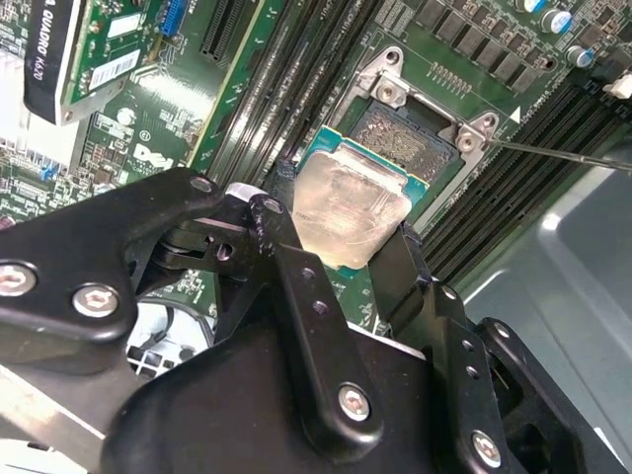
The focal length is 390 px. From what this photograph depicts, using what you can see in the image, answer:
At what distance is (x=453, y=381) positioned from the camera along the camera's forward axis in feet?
0.260

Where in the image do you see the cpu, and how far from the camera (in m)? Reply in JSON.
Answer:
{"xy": [345, 208], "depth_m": 0.142}

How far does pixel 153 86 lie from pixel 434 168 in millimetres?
137

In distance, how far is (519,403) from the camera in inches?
3.80

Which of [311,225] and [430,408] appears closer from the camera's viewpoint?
[430,408]

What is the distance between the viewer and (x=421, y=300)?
0.389 ft

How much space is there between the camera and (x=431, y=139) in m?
0.185

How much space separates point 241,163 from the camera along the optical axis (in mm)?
193

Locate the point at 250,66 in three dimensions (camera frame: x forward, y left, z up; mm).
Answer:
(156, 26, 68)

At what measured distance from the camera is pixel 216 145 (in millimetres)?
180

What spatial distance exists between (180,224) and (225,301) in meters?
0.024

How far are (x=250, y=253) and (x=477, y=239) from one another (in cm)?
15.6

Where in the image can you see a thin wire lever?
(552,153)

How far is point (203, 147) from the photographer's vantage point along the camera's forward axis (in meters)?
0.162

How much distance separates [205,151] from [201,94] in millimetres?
29

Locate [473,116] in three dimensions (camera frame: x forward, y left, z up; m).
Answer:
(0.181, -0.074, 0.055)

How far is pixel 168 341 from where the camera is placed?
290 mm

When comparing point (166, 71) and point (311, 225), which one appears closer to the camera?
point (311, 225)

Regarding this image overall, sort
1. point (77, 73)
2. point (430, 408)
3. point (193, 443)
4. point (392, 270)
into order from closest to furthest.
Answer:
point (193, 443)
point (430, 408)
point (77, 73)
point (392, 270)
